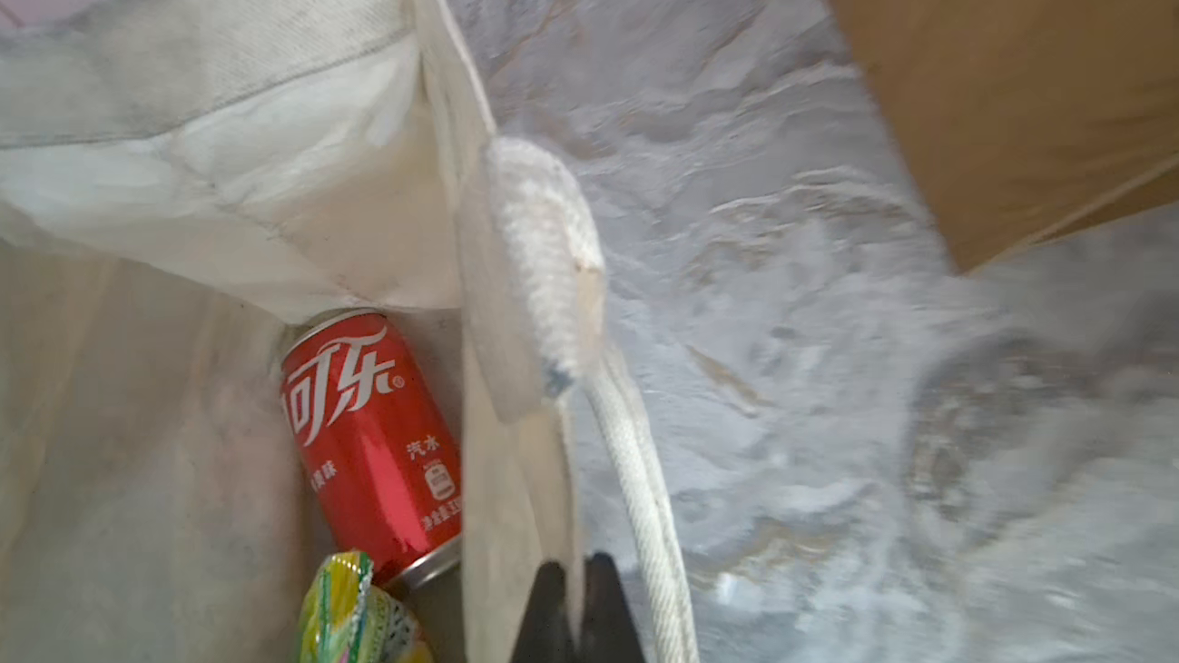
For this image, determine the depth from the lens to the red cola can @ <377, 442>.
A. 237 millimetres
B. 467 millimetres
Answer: A
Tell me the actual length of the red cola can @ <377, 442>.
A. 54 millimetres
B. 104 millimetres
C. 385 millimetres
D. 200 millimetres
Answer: B
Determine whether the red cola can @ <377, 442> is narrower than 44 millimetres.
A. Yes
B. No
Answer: B
